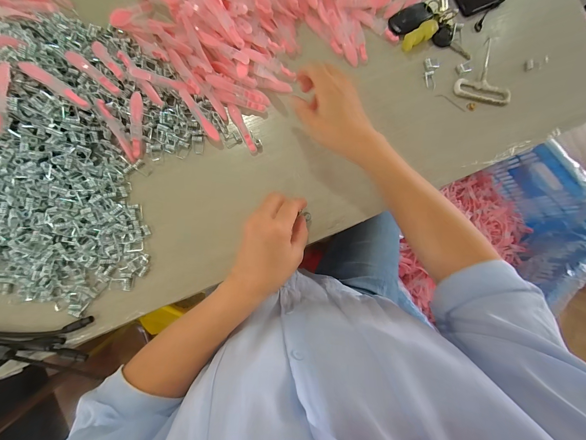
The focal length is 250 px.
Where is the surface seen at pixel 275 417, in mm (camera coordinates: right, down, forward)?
(-14, 154, 192)

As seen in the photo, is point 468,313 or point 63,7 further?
point 63,7

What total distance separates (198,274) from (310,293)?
0.534 feet

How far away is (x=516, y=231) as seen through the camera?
0.873 metres

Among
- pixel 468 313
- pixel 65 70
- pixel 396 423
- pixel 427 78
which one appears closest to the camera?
pixel 396 423

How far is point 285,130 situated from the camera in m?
0.348

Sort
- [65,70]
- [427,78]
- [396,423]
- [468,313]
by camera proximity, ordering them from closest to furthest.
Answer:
[396,423] → [468,313] → [65,70] → [427,78]

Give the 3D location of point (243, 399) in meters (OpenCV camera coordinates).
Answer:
(-0.040, 0.142, 0.195)

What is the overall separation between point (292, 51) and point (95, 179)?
31.4 cm

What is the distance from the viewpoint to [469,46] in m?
0.377

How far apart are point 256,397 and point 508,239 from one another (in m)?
0.977

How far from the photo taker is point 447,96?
1.194 ft

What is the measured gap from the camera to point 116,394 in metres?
0.242

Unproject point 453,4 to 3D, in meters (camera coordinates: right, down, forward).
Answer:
(0.243, -0.325, 0.373)

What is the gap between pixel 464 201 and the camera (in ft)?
2.727

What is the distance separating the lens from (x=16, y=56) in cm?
28.1

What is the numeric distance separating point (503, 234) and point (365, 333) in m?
0.857

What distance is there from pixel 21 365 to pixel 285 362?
34.6 centimetres

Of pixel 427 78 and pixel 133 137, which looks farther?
pixel 427 78

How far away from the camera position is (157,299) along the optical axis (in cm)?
32.1

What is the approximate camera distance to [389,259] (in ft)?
1.699

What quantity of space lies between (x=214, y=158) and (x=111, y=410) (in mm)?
293

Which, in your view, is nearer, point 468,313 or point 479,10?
point 468,313
